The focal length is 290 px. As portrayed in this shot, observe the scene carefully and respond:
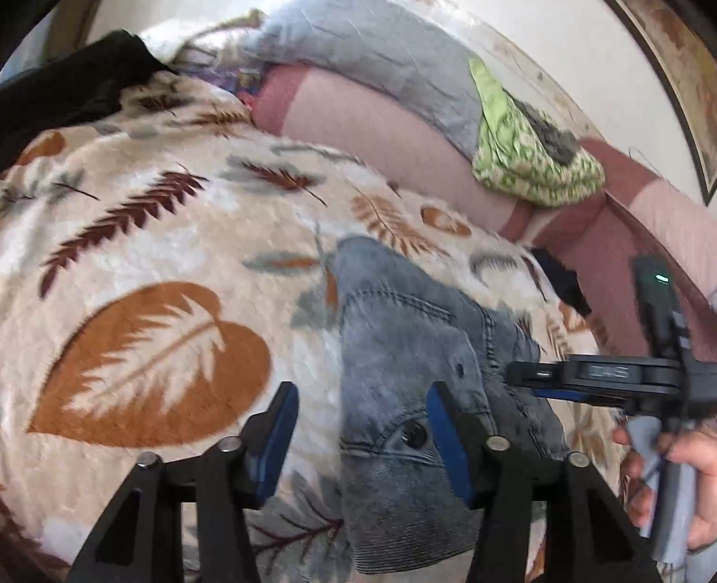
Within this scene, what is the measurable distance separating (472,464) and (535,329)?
400mm

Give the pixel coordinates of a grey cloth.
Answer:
(377, 49)

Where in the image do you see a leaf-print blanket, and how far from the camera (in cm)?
[149,234], 19.1 cm

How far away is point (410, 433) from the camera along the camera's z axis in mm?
123

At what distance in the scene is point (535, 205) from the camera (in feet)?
2.355

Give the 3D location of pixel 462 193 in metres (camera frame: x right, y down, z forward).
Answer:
(0.251, -0.242, 0.652)

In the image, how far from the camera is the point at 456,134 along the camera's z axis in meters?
0.570

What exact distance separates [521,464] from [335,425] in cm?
11.8

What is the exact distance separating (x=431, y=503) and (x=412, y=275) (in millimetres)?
158

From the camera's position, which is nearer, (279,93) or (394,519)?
(394,519)

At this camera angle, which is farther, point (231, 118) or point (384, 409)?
point (231, 118)

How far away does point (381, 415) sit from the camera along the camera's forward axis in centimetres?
13.0

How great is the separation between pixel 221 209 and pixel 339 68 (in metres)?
0.479

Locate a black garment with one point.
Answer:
(54, 91)

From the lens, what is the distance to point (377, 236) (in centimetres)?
35.8

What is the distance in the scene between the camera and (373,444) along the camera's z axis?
0.120m

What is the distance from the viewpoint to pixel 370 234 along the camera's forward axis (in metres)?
0.353

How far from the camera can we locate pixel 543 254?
27.10 inches

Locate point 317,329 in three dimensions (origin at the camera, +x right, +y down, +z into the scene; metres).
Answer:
(-0.030, 0.028, 0.209)

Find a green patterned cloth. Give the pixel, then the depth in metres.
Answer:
(528, 158), 0.510 metres
